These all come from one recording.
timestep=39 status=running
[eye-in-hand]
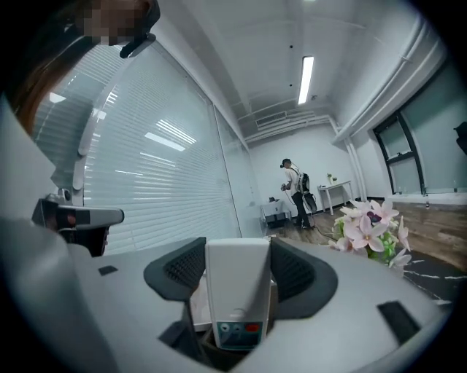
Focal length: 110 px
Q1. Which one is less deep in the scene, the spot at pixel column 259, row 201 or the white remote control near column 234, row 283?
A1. white remote control near column 234, row 283

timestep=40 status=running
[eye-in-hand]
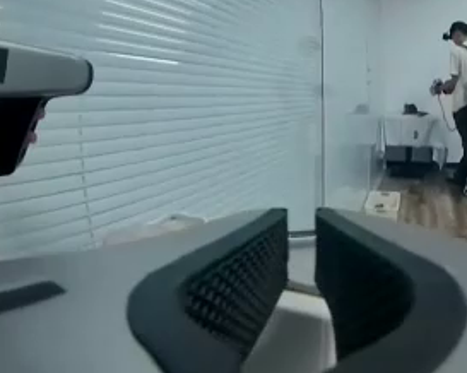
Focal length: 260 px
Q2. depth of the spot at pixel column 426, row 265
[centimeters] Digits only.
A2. 8

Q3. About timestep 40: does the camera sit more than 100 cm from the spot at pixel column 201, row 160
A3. No

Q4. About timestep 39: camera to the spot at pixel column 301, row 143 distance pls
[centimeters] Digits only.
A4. 319

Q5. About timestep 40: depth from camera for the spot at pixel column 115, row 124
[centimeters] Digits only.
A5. 42

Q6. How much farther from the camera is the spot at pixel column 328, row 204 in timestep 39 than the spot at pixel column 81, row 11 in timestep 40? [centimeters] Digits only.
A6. 254

